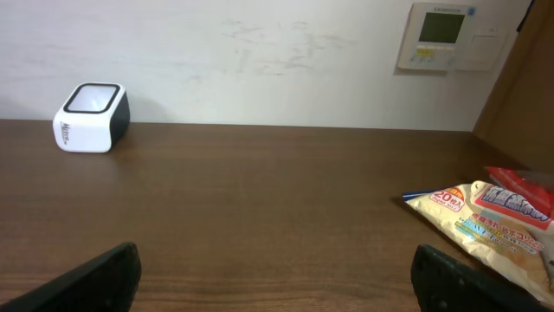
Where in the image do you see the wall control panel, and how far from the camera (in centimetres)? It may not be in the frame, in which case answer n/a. [448, 35], 57.1 cm
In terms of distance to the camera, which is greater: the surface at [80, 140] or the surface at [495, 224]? The surface at [80, 140].
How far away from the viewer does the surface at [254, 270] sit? Approx. 29.4 cm.
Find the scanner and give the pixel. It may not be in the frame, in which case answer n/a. [91, 117]
